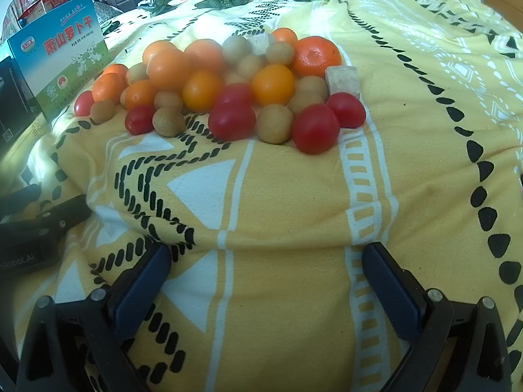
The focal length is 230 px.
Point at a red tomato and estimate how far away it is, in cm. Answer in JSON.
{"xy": [316, 126], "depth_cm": 12.3}
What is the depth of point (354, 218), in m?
0.093
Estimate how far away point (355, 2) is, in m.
0.412
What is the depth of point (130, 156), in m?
0.127
